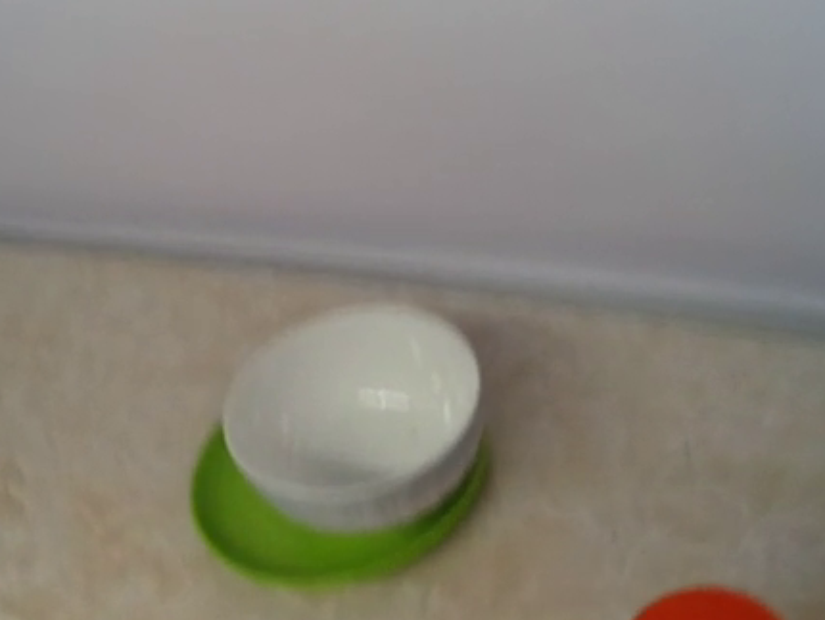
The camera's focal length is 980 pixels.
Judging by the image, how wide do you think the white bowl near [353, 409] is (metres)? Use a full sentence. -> The white bowl near [353, 409] measures 0.117 metres across.
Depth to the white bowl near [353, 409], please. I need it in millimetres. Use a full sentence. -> The white bowl near [353, 409] appears at a camera distance of 482 millimetres.
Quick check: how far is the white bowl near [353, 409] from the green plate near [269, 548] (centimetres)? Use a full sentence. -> Taking depth into account, the white bowl near [353, 409] and the green plate near [269, 548] are 7.9 centimetres apart.
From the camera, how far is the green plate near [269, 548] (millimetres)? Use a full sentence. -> Seen from the camera, the green plate near [269, 548] lies at a depth of 468 millimetres.
